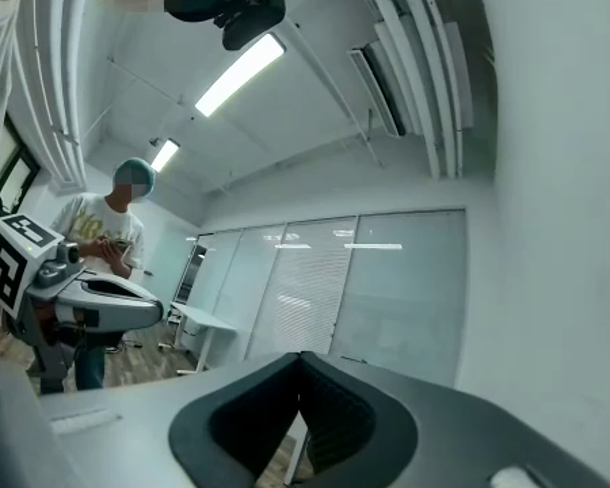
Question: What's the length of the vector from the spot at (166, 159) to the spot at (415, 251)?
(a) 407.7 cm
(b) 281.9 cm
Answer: a

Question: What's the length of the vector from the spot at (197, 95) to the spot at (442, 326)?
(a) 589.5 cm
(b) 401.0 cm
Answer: b

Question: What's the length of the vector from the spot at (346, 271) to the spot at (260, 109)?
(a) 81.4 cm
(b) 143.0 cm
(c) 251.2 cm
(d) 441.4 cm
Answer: c

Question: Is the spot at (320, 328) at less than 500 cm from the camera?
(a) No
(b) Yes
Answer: b

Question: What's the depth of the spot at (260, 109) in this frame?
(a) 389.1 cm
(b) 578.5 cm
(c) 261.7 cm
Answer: c

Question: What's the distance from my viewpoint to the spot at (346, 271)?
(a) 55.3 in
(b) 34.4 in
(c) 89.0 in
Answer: c

